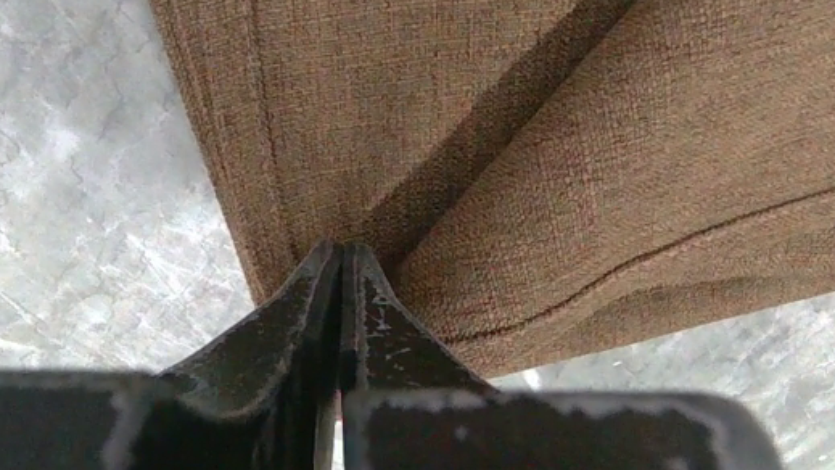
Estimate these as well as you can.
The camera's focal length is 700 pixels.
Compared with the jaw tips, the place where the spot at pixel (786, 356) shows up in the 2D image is lower.
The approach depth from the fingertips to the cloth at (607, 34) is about 0.029 m.
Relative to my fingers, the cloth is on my right.
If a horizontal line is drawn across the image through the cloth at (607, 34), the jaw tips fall below it.
